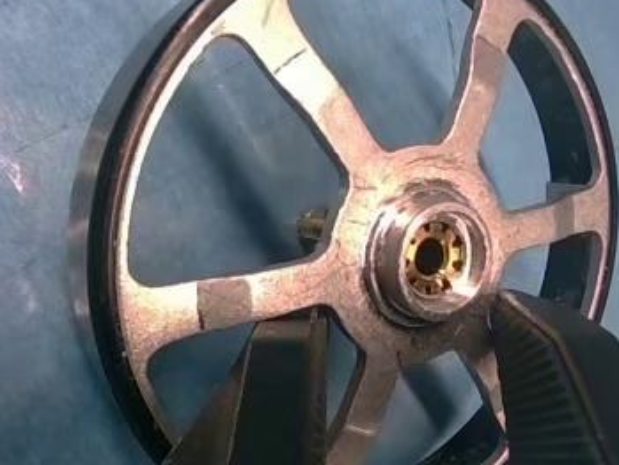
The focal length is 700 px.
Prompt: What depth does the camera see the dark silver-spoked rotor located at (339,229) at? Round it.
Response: 4 inches

